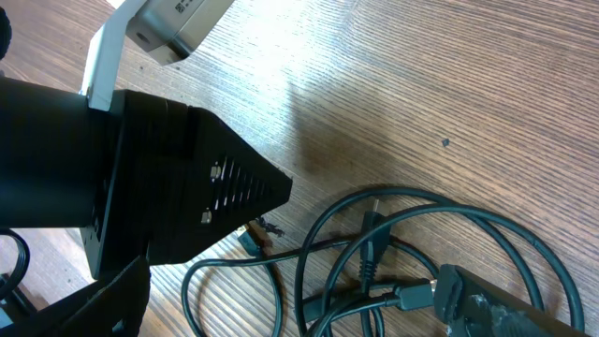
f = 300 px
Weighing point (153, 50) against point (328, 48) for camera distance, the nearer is point (153, 50).
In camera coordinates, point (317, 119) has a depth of 9.1 inches.
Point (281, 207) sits 9.5 inches from the camera.
